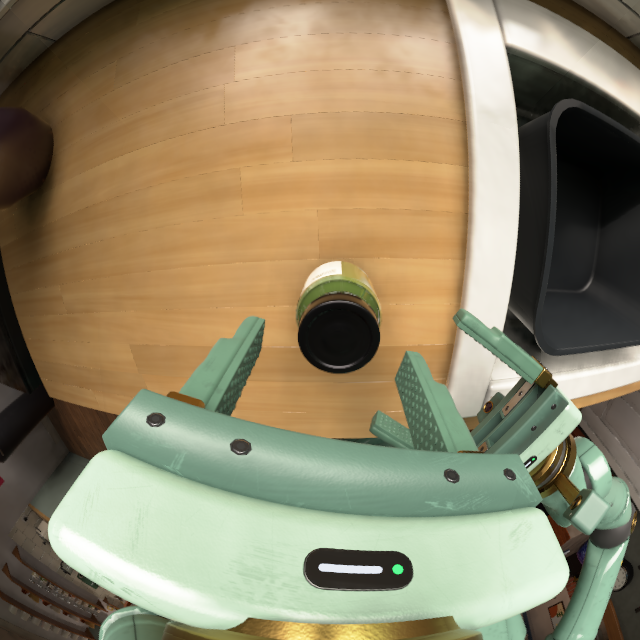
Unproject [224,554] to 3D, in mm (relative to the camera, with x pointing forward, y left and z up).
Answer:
(32, 15, -37)

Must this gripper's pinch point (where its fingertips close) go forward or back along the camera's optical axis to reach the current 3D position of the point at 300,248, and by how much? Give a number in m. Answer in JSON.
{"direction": "forward", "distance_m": 0.081}

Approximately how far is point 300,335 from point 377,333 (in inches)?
1.77

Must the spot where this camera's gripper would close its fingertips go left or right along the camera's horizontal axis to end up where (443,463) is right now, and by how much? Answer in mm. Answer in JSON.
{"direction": "right", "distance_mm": 24}

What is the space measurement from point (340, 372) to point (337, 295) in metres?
0.048

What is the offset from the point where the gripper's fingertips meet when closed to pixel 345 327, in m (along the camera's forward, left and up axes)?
(0.010, -0.007, 0.012)

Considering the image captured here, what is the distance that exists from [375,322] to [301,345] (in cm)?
4.6

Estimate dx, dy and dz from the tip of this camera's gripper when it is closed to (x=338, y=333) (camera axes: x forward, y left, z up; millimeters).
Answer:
(12, -4, 9)

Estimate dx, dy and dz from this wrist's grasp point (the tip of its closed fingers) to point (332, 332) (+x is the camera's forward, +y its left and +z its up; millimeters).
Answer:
(12, 0, 9)

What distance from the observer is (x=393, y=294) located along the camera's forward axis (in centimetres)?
24.4

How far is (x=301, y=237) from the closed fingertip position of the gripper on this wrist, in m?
0.118

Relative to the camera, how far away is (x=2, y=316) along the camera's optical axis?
0.317 metres

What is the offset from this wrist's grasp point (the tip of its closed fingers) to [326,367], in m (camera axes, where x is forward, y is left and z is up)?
(0.021, 0.003, -0.013)

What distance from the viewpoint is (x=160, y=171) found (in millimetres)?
208

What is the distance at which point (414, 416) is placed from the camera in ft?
0.379

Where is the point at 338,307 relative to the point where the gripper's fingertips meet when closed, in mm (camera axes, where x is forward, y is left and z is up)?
(5, -3, 24)

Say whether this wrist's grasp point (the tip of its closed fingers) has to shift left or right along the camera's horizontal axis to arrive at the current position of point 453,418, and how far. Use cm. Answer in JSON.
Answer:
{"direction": "right", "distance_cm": 4.5}

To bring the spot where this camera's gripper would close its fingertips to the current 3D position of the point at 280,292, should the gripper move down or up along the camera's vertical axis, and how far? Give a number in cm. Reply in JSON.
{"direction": "up", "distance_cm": 4.1}

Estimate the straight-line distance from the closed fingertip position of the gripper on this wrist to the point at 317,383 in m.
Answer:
0.143

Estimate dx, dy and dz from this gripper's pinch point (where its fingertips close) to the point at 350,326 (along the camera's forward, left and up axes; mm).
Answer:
(11, -10, 13)
